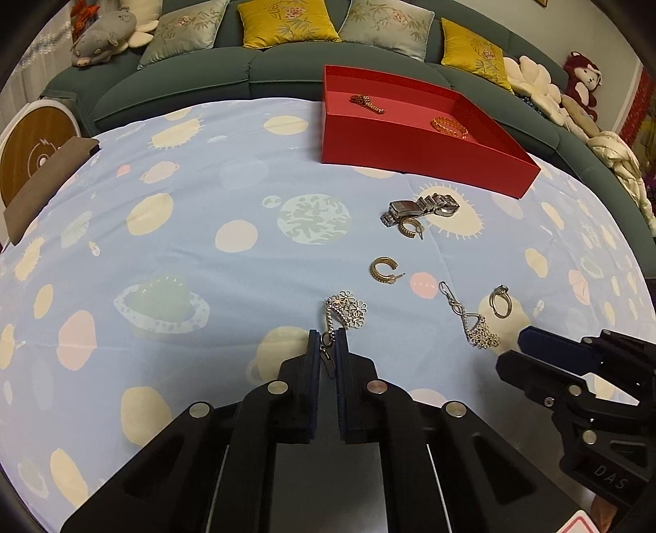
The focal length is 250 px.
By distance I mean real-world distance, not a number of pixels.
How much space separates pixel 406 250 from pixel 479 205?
0.370 feet

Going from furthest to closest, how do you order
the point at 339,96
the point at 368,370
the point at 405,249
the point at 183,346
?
the point at 339,96 → the point at 405,249 → the point at 183,346 → the point at 368,370

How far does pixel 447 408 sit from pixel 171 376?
12.7cm

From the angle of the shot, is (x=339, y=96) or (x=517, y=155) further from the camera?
(x=339, y=96)

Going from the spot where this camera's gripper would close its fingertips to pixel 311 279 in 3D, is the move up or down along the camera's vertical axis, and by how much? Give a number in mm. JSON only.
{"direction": "up", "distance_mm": 33}

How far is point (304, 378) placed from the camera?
86 mm

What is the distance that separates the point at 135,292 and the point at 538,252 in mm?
336

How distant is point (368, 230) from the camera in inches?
6.85

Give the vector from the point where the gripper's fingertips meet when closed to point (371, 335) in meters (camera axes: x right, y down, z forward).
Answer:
(0.023, -0.003, 0.002)

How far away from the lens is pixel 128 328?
0.377ft

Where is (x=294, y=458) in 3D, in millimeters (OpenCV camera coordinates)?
(-16, 85, 95)

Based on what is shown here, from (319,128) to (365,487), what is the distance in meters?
0.310

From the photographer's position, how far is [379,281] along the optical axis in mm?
152

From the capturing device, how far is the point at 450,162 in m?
0.200

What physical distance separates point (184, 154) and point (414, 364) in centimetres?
27.1

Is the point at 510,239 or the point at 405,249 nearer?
the point at 405,249

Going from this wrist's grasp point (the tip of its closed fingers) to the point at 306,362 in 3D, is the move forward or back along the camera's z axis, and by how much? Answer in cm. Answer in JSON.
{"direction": "back", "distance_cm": 3.7}

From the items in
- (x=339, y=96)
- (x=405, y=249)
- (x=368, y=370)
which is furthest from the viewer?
(x=339, y=96)

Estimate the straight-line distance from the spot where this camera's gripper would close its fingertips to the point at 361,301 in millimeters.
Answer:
30

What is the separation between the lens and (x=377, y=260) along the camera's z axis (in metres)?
0.157

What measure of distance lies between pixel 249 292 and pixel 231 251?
1.30 inches

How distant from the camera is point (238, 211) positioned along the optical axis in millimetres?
171

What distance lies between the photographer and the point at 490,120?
0.255 m

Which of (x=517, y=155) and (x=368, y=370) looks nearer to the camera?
(x=368, y=370)

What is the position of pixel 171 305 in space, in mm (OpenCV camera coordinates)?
(-93, 17, 128)

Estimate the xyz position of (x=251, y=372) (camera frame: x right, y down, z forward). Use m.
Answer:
(-0.039, 0.048, 0.116)

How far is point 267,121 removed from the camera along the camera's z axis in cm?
25.0
